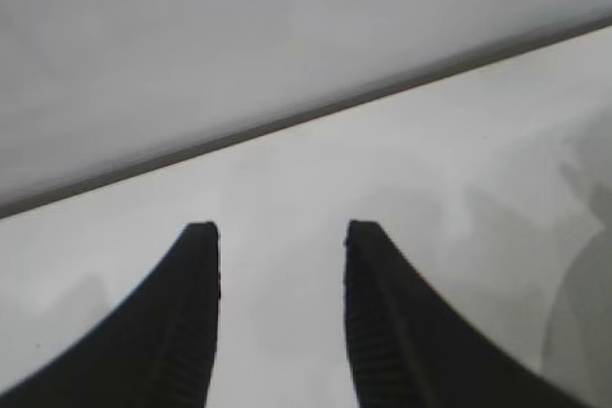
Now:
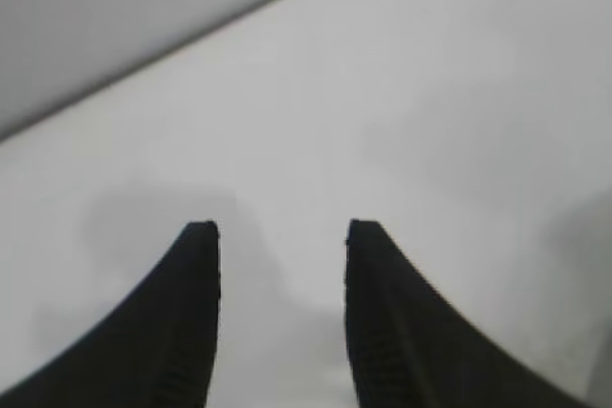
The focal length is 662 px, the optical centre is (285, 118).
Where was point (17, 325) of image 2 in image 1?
out of view
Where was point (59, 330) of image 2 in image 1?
out of view
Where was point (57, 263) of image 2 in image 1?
out of view
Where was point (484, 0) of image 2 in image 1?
hidden
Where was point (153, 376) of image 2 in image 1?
on the gripper
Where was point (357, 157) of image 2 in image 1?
out of view
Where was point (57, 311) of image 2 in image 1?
out of view
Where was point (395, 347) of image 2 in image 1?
on the gripper
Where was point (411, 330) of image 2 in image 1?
on the gripper
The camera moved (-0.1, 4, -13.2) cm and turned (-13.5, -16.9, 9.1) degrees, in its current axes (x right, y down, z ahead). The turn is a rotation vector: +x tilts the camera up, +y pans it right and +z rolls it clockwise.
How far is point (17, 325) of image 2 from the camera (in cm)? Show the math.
Same point in image 1: out of view, so can't triangulate
Depth by eye: about 34.3 cm
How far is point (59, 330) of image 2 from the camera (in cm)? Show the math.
Same point in image 1: out of view, so can't triangulate
Depth by eye: about 34.2 cm
